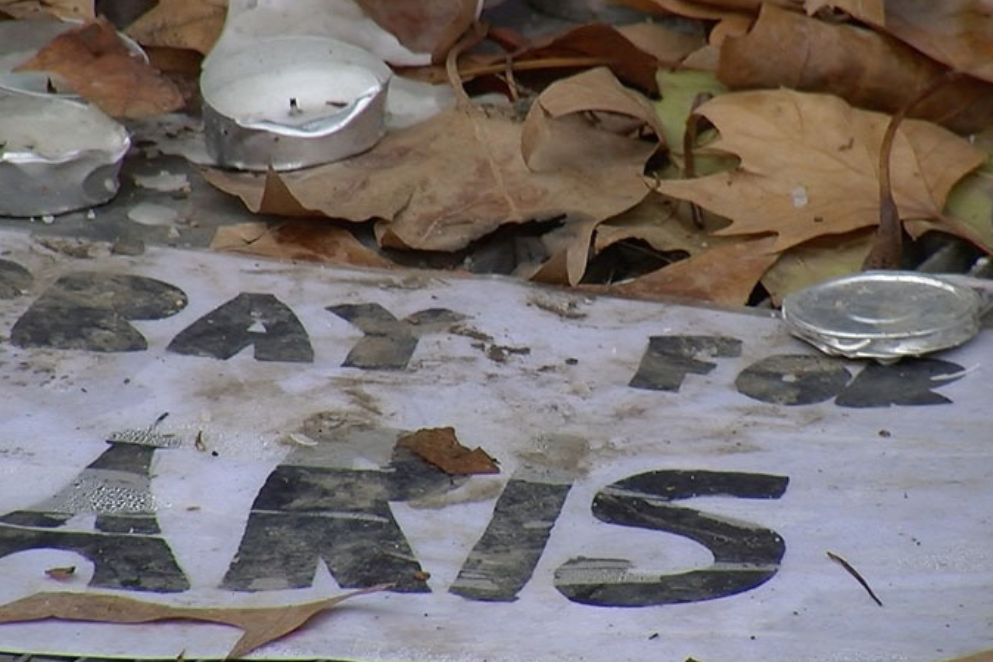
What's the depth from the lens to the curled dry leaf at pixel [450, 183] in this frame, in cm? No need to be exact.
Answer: 61
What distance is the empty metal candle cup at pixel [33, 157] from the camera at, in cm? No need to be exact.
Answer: 60
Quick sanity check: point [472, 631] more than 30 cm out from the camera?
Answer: Yep.
